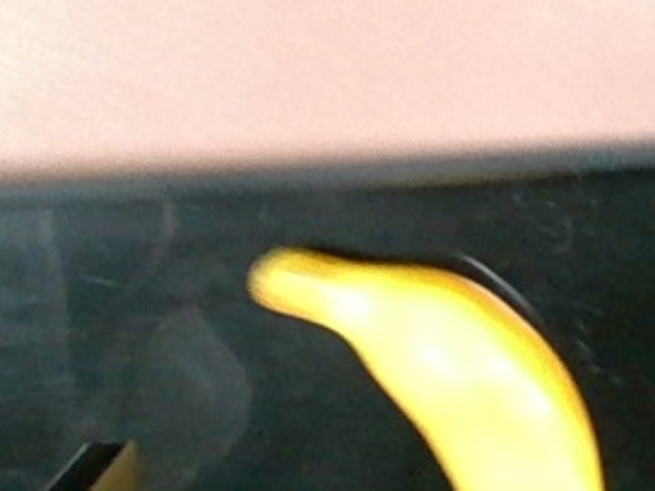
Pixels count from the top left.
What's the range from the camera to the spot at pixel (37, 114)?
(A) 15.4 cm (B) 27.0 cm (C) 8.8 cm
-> B
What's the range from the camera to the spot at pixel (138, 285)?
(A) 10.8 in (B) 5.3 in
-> A
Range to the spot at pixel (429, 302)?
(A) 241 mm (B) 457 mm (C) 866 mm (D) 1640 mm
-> A
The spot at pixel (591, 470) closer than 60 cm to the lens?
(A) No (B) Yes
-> B
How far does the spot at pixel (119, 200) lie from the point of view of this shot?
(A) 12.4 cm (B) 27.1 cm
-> B
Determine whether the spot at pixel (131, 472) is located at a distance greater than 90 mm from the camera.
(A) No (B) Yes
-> B
